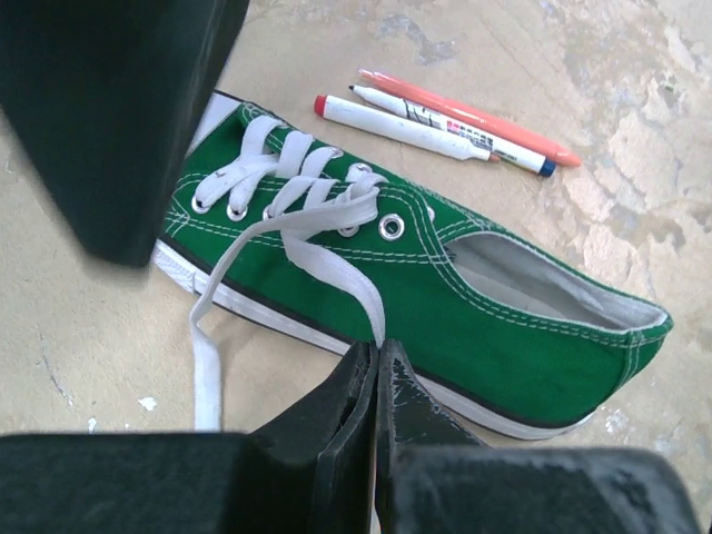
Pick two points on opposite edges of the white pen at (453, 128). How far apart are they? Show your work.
Actual size ~ 12.9 cm
Edge pixels: (351, 85), (553, 170)
Apparent size = sqrt((553 - 351)**2 + (170 - 85)**2) = 219 px
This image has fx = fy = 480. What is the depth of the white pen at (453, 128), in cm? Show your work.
Depth = focal length * actual size / apparent size = 480 * 12.9 / 219 = 28.3 cm
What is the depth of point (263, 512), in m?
0.037
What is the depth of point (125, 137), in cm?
9.9
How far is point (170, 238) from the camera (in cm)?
20.1
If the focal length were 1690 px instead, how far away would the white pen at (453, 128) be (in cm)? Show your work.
Depth = focal length * actual size / apparent size = 1690 * 12.9 / 219 = 99.5 cm
